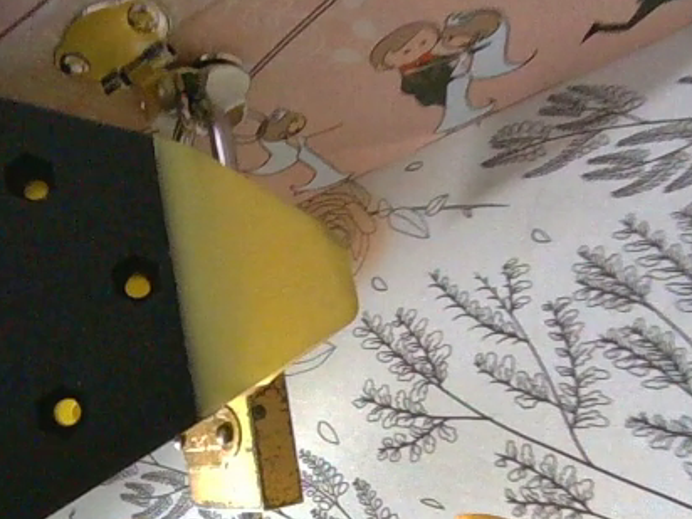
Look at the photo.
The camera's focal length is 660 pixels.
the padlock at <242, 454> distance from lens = 9.9 centimetres
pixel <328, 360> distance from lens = 15.8 centimetres
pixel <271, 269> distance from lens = 9.3 centimetres
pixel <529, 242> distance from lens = 14.3 centimetres
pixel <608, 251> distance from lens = 13.5 centimetres
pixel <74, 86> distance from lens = 11.5 centimetres
